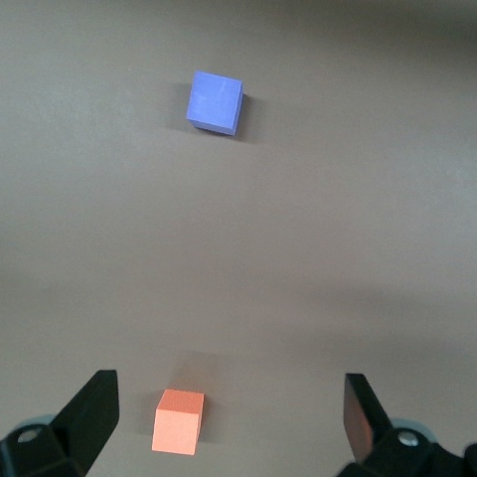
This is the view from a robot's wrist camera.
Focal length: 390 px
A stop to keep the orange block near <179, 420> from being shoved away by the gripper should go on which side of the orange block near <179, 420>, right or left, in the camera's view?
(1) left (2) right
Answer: (1) left
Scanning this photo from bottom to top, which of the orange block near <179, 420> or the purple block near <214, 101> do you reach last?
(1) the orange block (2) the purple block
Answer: (2) the purple block
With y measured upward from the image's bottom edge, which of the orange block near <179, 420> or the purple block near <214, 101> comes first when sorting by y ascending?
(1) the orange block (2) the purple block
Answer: (1) the orange block
